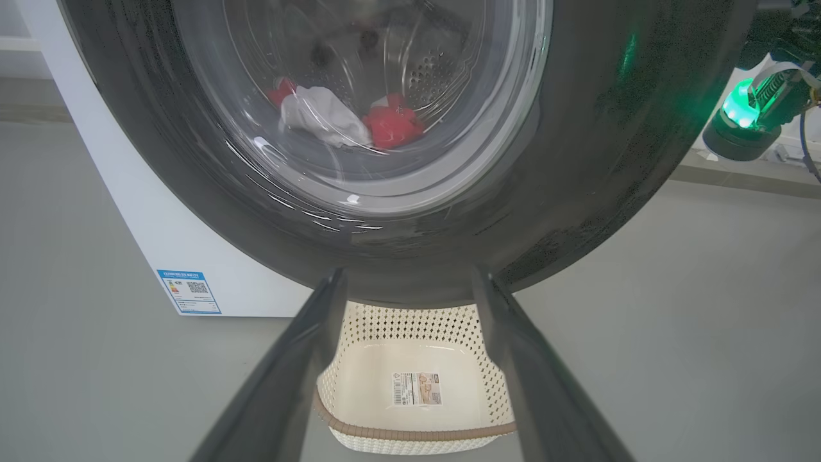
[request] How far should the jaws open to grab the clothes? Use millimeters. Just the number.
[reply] 65
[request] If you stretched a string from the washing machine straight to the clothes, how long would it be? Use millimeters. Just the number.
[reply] 356
